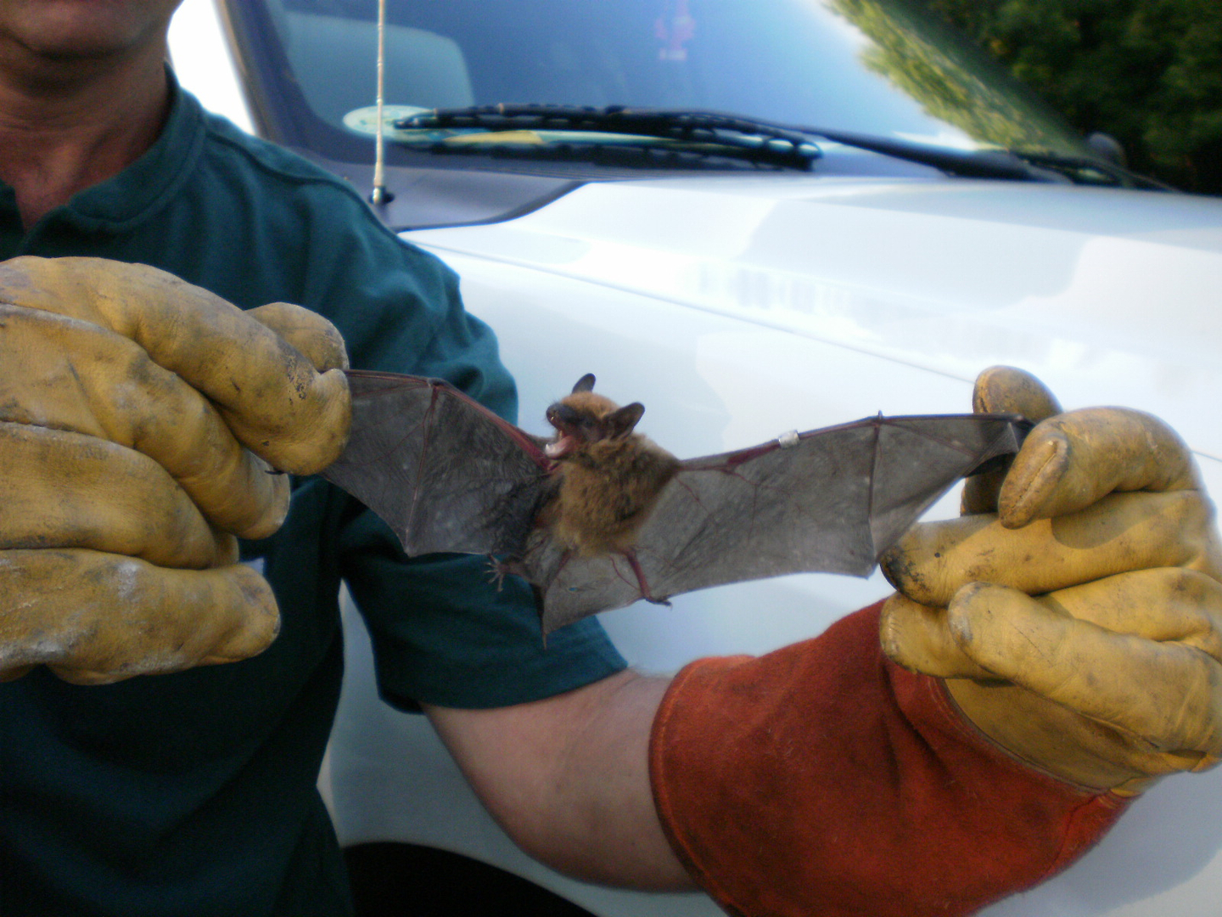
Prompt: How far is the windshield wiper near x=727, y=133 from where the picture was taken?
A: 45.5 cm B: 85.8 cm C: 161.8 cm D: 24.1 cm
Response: B

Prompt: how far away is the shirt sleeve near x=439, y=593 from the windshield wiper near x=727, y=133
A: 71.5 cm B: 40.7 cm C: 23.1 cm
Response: B

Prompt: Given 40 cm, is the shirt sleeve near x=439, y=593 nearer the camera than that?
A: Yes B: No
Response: B

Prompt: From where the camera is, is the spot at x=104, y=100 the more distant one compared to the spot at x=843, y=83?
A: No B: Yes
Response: A

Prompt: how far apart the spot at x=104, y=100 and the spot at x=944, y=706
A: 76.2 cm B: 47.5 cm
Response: B

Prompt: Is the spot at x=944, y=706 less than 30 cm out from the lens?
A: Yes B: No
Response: B

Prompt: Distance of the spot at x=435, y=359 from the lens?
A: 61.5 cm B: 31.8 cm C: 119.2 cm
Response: A

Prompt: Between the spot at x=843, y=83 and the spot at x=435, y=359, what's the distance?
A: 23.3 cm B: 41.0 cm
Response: B

